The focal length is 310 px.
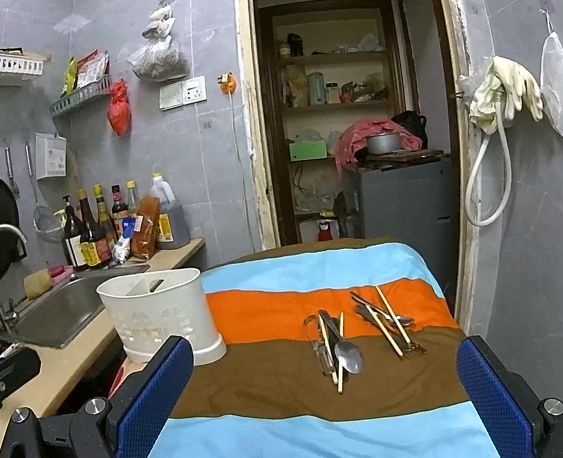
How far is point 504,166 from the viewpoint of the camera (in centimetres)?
84.1

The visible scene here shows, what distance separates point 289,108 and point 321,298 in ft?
6.13

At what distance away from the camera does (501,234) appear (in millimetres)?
923

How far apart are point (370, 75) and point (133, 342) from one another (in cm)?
228.8

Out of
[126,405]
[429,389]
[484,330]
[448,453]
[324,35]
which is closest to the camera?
[126,405]

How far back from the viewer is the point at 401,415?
0.26 metres

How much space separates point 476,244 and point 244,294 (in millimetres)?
854

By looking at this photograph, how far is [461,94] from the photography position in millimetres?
846

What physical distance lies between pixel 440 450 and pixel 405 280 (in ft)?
1.25

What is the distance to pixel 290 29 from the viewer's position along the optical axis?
6.722ft

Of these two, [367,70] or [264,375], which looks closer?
[264,375]

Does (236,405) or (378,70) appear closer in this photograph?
(236,405)

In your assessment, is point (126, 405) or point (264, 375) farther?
point (264, 375)

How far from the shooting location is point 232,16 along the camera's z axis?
86.4 cm

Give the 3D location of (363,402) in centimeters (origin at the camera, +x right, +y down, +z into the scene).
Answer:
(8.5, 18.9, 29.6)

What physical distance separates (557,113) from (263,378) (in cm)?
81.0

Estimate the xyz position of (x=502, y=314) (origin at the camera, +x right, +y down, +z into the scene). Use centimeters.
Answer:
(81.3, 31.1, 91.3)

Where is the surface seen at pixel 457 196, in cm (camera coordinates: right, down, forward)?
(64.2, -13.1, 102.1)

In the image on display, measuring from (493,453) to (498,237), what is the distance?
37.95 inches

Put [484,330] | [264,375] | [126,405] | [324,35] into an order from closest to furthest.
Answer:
1. [126,405]
2. [264,375]
3. [484,330]
4. [324,35]

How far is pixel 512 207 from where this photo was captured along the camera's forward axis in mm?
828

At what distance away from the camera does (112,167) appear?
1.05 m

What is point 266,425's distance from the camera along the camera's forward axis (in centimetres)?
28.5
